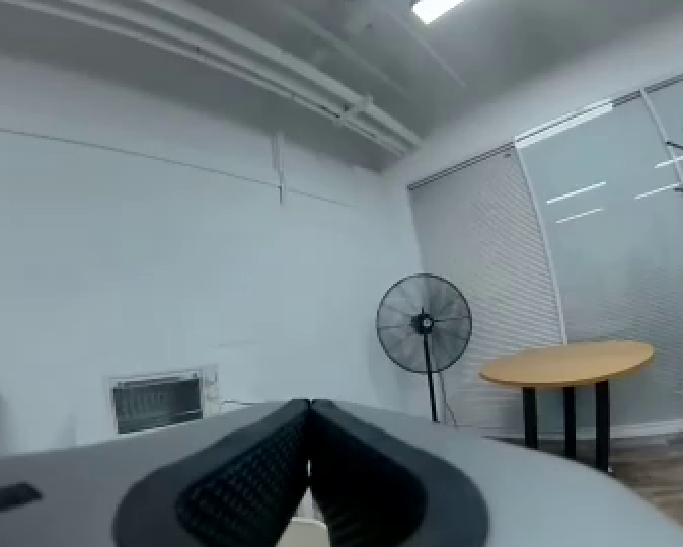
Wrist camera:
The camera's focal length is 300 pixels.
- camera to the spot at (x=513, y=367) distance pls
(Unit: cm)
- 162 cm
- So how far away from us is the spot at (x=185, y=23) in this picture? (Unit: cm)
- 123 cm
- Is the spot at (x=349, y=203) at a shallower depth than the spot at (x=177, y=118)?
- No
